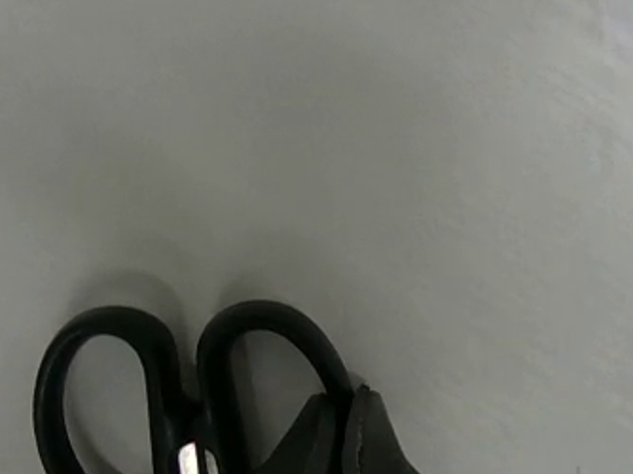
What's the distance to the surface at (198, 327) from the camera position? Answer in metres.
Around 0.150 metres.

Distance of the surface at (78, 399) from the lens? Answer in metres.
Depth: 0.156 metres.

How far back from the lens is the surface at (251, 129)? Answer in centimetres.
The surface at (251, 129) sits about 14.2 centimetres away.

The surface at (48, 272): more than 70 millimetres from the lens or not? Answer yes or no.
yes

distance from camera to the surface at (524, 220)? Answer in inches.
Roughly 5.4 inches.

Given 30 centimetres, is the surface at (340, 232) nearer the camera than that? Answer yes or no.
yes

